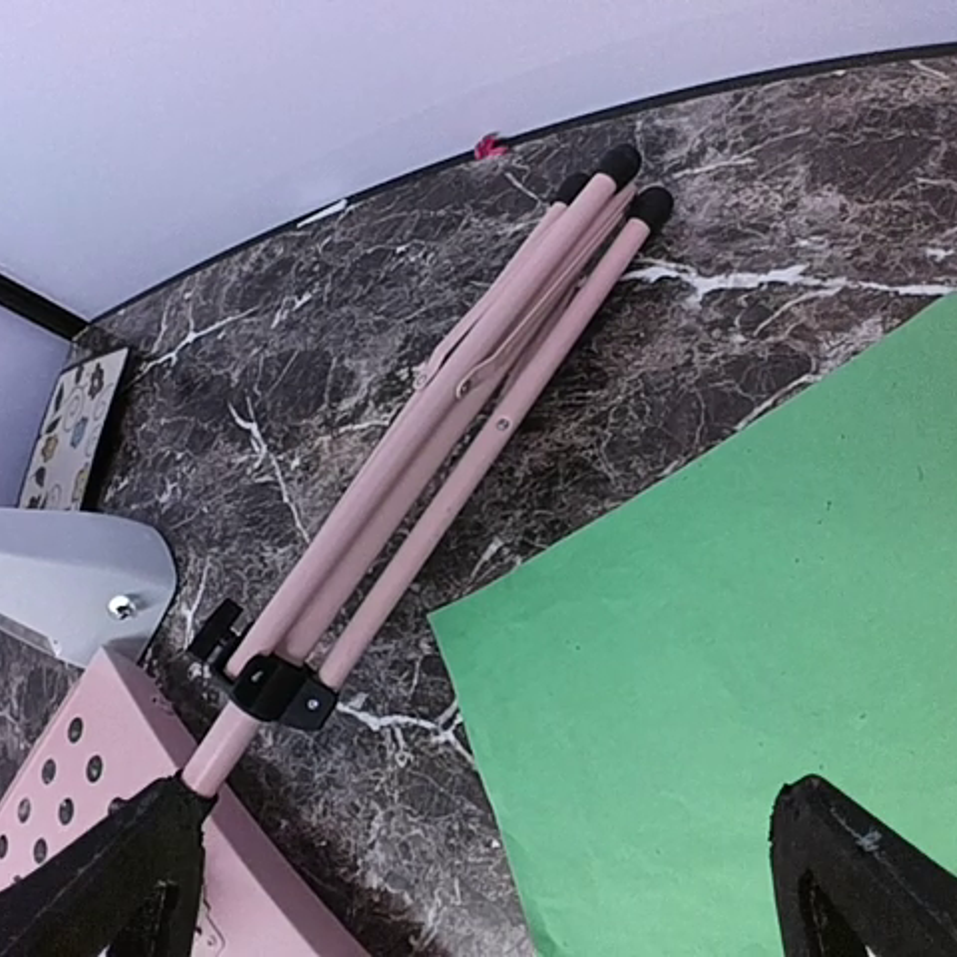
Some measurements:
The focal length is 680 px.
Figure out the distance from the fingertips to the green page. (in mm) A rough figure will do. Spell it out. two hundred four millimetres
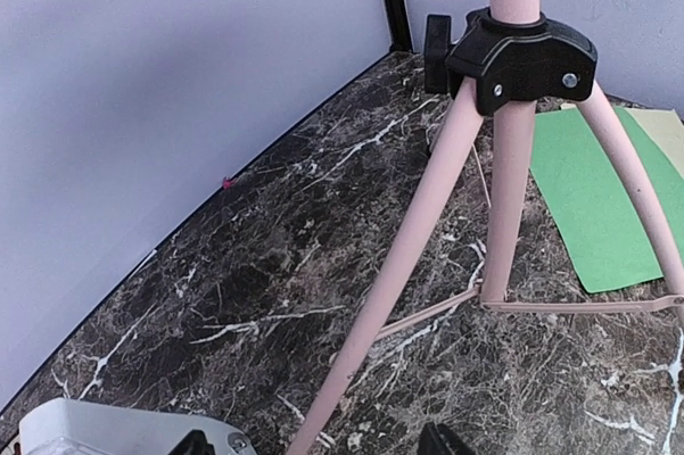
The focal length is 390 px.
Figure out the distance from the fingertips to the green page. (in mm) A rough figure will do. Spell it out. four hundred four millimetres
